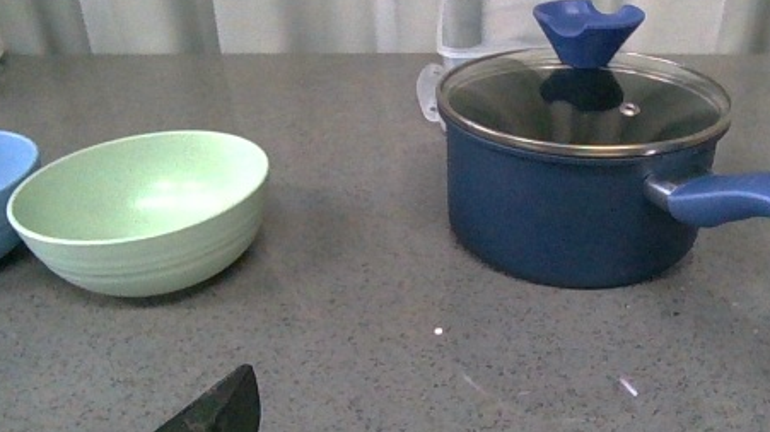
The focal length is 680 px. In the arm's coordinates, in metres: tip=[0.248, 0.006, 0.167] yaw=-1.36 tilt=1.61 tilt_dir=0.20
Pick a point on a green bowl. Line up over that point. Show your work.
Green bowl: at (137, 216)
Spot straight below the gripper: below the image
Offset right in the image: about -0.222 m
Offset up in the image: about 0.306 m
Image right, in the arm's axes = (cos(yaw), sin(yaw)) = (cos(-1.36), sin(-1.36)) = (0.209, -0.978)
Image up, in the arm's axes = (-sin(yaw), cos(yaw)) = (0.978, 0.209)
Move = offset right * image right + offset up * image up = -0.222 * (0.209, -0.978) + 0.306 * (0.978, 0.209) = (0.253, 0.281) m
New position = tip + move = (0.248, 0.006) + (0.253, 0.281) = (0.501, 0.287) m
Length of the move = sqrt(0.253^2 + 0.281^2) = 0.378 m
Lined up before the move (within 0.02 m)? 0.378 >= 0.02, so no
